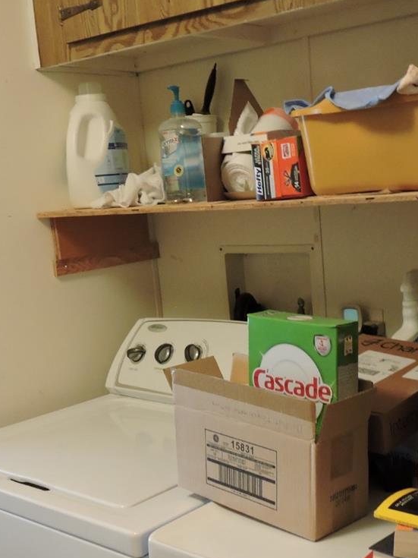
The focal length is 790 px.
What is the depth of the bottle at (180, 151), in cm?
155.8
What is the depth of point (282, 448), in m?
1.137
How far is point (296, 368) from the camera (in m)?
1.142
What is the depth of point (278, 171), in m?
1.372
